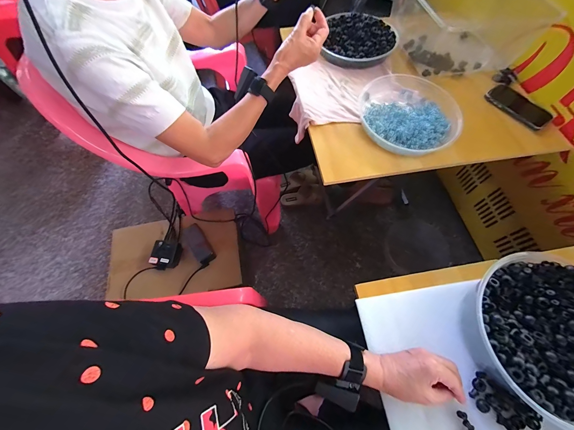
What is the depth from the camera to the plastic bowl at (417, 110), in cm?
62.2
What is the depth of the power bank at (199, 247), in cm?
87.1
